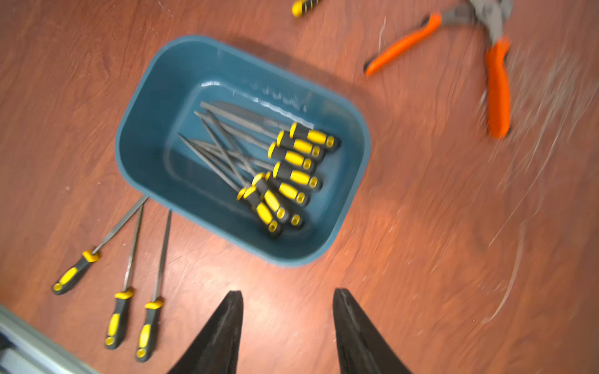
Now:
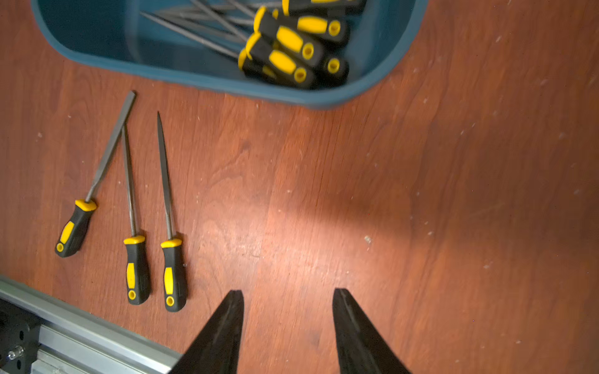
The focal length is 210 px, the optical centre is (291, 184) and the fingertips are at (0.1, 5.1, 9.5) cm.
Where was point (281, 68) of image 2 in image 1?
[262, 217]
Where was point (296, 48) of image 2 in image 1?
[274, 208]
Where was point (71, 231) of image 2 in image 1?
[73, 276]
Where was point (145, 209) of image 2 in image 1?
[139, 271]
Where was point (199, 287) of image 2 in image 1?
[165, 343]
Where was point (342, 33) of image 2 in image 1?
[304, 202]
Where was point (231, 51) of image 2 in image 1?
[235, 185]
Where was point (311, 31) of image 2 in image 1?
[286, 195]
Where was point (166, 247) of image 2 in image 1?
[149, 308]
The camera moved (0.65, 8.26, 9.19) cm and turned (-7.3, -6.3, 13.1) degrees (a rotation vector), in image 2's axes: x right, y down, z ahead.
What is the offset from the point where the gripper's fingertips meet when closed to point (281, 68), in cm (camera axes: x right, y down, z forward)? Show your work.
Match in image 1: (262, 217)
Lens distortion: small, but non-square pixels can throw off triangulation
Estimated depth ≈ 15.1 cm
Right of the camera ≈ -0.7 cm
Down from the camera ≈ -7.8 cm
Offset = (right, down, depth) − fingertips = (-0.7, -7.8, 15.1) − (0.1, 5.1, 9.5) = (-0.8, -12.9, 5.6) cm
Would closing now pinch that exact spot? no
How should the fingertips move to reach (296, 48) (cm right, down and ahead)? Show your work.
Match in image 1: (274, 208)
Lens distortion: small, but non-square pixels can throw off triangulation
Estimated depth ≈ 15.0 cm
Right of the camera ≈ 0.4 cm
Down from the camera ≈ -9.1 cm
Offset = (right, down, depth) − fingertips = (0.4, -9.1, 15.0) − (0.1, 5.1, 9.5) = (0.3, -14.2, 5.5) cm
Would closing now pinch that exact spot? no
